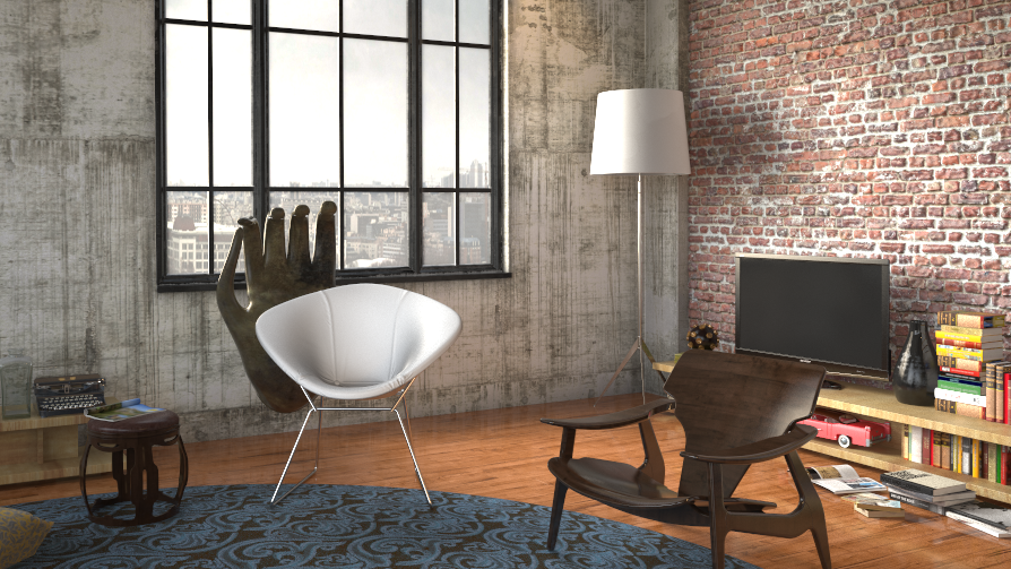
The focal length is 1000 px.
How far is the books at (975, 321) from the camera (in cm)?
528.4
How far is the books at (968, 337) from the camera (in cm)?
528.1
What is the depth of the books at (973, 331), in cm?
527.8
